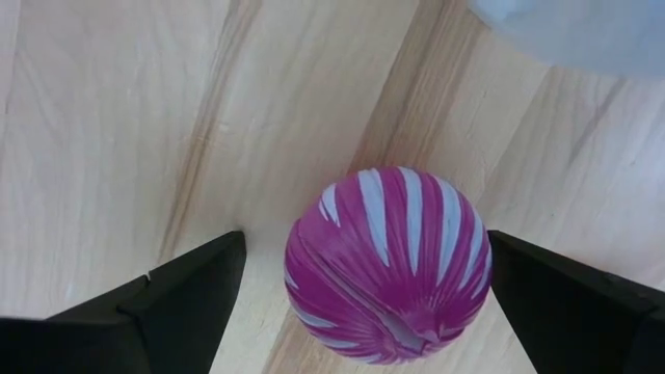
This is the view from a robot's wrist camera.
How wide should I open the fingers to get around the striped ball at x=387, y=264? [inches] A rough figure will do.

2 inches wide.

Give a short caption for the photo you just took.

Striped magenta object between dark gripper fingers

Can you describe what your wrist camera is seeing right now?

I'm looking down at a pale wood-grain surface, with a rounded magenta object with white stripes near my gripper. My two dark fingers reach in from the lower left and lower right, on either side of it. Part of a pale, whitish object is visible at the top right corner.

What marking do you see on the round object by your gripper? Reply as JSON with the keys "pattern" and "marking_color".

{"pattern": "stripes", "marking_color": "white"}

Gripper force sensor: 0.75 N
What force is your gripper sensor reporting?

My gripper force sensor reads 0.75 N.

